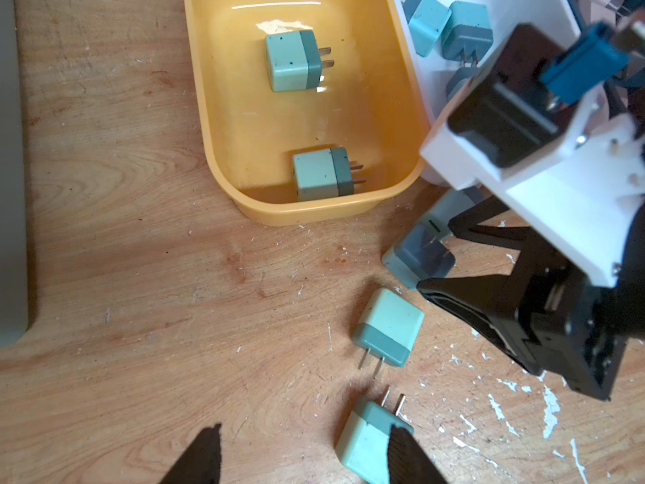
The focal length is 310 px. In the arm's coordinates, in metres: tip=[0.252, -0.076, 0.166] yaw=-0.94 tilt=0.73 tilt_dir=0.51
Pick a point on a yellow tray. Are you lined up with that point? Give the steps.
Yellow tray: pixel (361, 113)
Going straight down, the gripper lands at: (280, 387)
Error right in the image ≈ 0.075 m
Error up in the image ≈ 0.234 m
Image right, in the arm's axes = (cos(yaw), sin(yaw)) = (cos(-0.94), sin(-0.94)) = (0.590, -0.808)
Image up, in the arm's axes = (-sin(yaw), cos(yaw)) = (0.808, 0.590)
Move = error right × image right + error up × image up = 0.075 × (0.590, -0.808) + 0.234 × (0.808, 0.590) = (0.233, 0.077) m
Target = tip + move = (0.252, -0.076) + (0.233, 0.077) = (0.485, 0.001) m
Length of the move = √(0.233² + 0.077²) = 0.245 m
Lined up (within 0.02 m)? 0.245 ≥ 0.02, so no
